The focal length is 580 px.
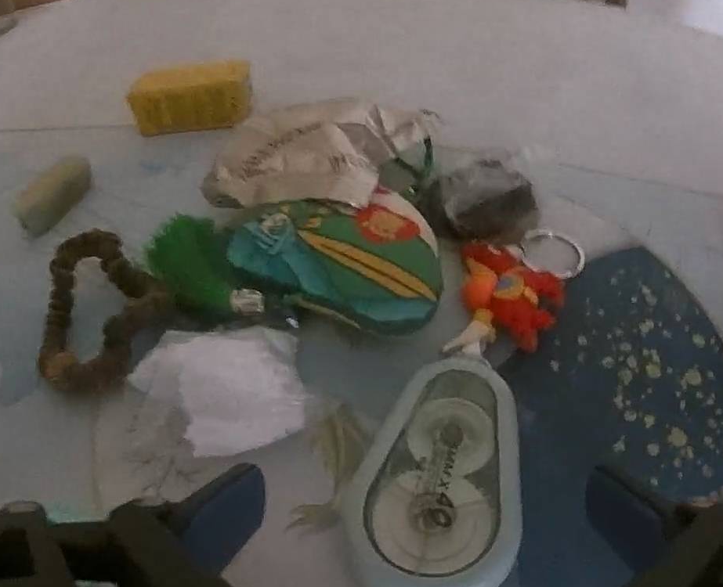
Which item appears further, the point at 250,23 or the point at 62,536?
the point at 250,23

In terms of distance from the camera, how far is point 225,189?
248 millimetres

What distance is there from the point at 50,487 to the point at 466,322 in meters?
0.17

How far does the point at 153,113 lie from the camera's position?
32.2 centimetres

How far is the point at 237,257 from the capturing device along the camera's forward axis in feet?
0.70

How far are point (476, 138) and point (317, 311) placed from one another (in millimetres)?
156

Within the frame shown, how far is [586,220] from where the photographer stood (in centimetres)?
25.6

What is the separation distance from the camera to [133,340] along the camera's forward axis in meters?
0.22

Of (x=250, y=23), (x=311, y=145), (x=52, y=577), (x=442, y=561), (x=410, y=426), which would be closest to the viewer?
(x=52, y=577)

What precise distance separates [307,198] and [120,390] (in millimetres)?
101

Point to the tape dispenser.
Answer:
(435, 491)

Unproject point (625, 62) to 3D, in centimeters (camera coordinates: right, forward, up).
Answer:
(19.1, 37.8, 17.7)

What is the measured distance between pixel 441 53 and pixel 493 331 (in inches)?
10.17

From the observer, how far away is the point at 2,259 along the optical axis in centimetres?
27.0

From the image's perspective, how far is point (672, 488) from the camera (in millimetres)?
164

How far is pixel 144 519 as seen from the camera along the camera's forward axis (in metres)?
0.09

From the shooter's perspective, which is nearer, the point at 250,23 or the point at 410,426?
the point at 410,426

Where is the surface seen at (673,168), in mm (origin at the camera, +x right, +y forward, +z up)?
(170, 285, 73)
